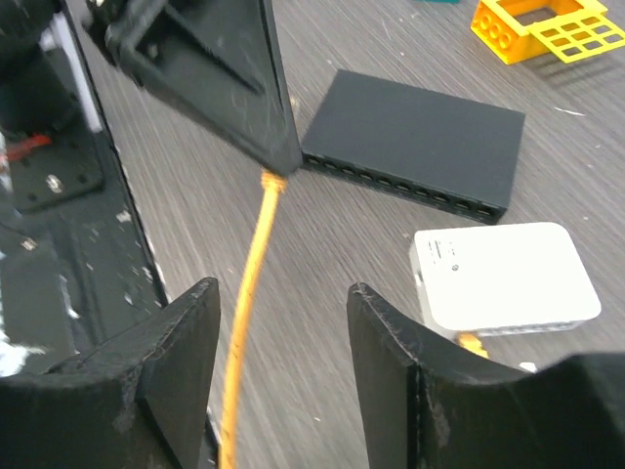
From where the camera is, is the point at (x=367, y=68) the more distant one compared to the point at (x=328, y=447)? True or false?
True.
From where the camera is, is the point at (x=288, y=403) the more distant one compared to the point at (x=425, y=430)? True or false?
True.
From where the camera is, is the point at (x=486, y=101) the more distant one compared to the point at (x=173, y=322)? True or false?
True.
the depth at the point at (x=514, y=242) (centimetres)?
28.3
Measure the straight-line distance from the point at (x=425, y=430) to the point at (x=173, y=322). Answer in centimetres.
6.1
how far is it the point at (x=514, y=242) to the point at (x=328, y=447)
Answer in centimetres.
17.5
